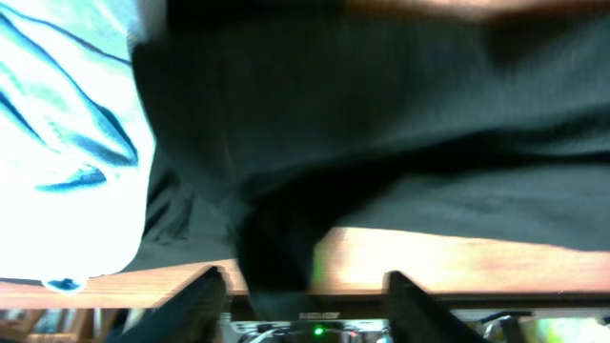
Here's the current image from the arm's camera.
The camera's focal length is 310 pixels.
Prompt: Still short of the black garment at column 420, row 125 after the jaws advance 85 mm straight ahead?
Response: No

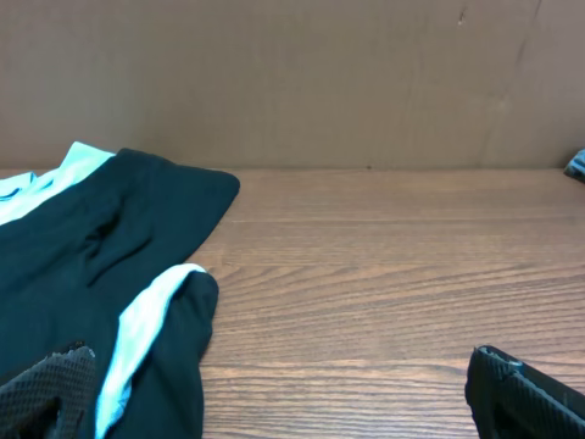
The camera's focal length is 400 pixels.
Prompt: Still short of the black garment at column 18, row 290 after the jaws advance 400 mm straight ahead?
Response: No

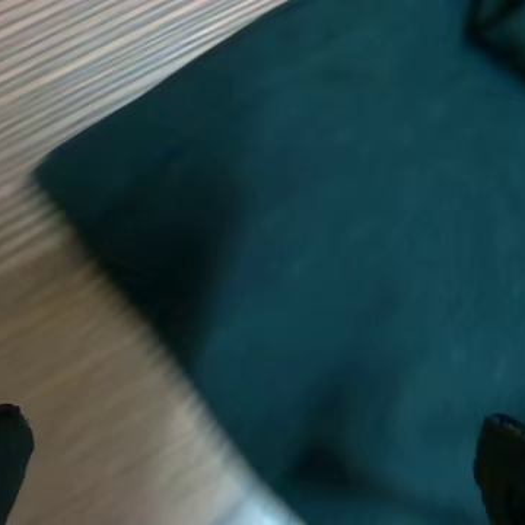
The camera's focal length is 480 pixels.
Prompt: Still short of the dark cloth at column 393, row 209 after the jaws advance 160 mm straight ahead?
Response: No

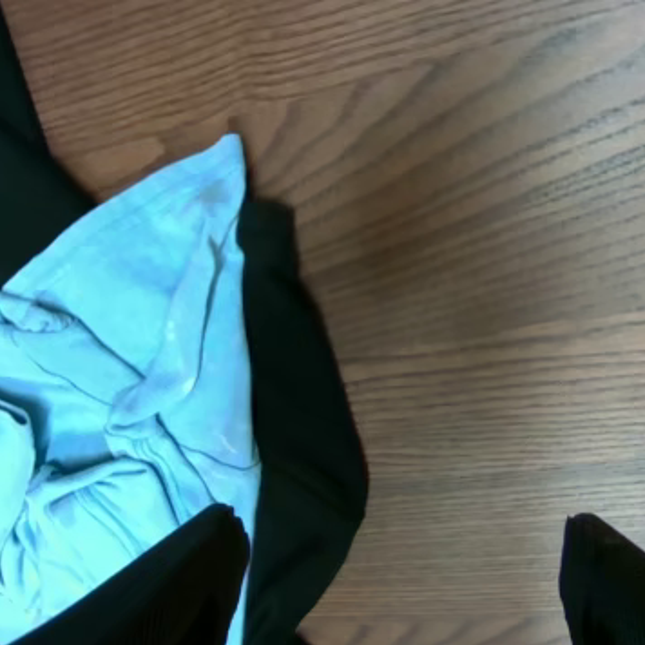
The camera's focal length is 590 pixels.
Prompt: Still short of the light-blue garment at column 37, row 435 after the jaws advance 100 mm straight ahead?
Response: Yes

